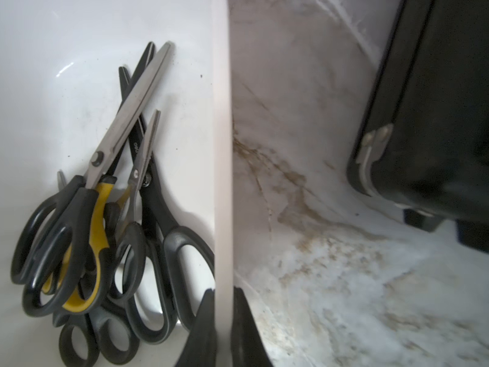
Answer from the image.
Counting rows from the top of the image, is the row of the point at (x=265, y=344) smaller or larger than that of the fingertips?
larger
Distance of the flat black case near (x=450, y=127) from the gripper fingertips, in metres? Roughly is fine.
0.10
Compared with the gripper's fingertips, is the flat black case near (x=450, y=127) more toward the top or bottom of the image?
top
